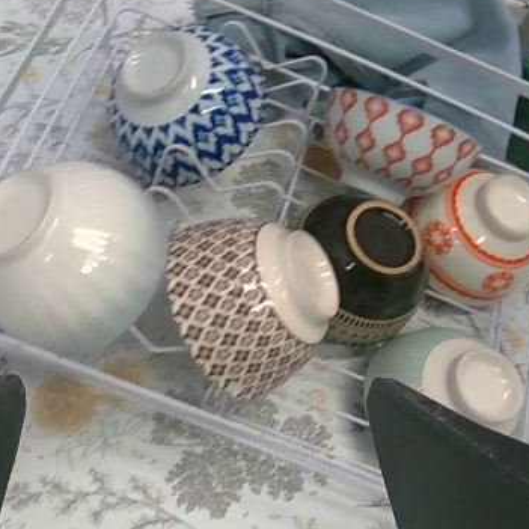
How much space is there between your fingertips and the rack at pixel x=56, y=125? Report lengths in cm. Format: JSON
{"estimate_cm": 37.4}
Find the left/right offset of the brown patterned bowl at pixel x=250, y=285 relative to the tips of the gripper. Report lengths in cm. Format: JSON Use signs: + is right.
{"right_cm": 2.7}
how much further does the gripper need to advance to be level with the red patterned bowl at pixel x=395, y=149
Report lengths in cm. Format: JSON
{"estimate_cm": 25.2}
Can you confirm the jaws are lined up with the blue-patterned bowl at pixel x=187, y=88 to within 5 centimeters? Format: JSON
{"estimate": false}
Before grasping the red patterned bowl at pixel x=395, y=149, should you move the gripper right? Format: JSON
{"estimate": true}
